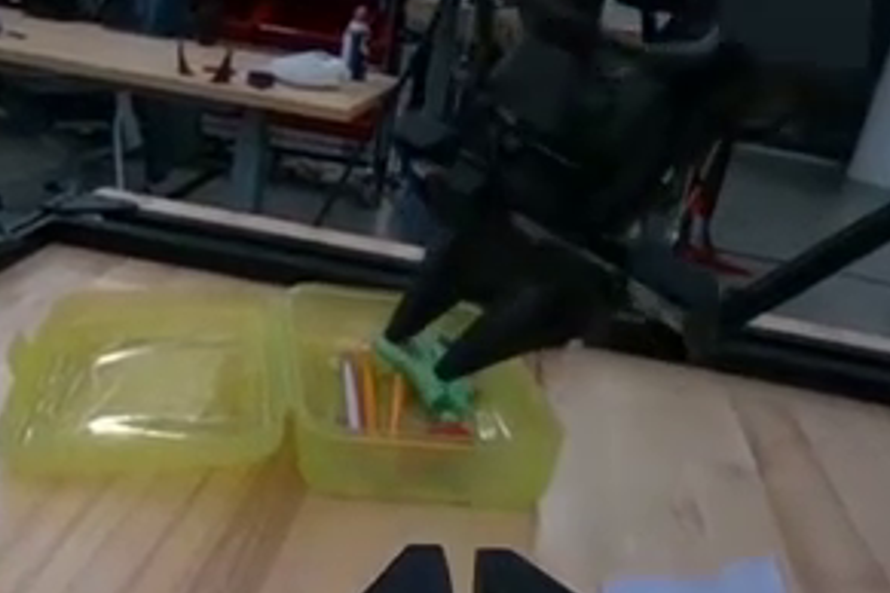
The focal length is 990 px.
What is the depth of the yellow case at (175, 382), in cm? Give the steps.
True size ≈ 14.4 cm
Endpoints: (13, 382), (279, 382)
Apparent size = 279 - 13 = 266 px
Depth = focal length · true size / apparent size = 990 · 14.4 / 266 = 53.6 cm
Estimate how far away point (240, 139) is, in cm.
237.2
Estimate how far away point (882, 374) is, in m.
0.75
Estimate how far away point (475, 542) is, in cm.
48.5
